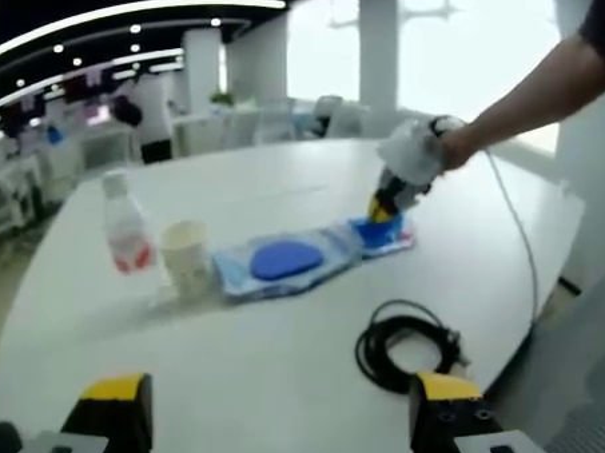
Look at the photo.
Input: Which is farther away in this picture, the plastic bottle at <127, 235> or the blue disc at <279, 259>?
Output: The farther one is the blue disc.
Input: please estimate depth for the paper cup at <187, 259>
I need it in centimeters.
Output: Roughly 32.3 centimeters from the viewpoint.
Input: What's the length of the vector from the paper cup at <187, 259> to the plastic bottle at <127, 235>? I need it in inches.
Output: Best guess: 3.0 inches.
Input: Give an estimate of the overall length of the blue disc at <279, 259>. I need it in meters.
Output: It's 0.110 meters long.
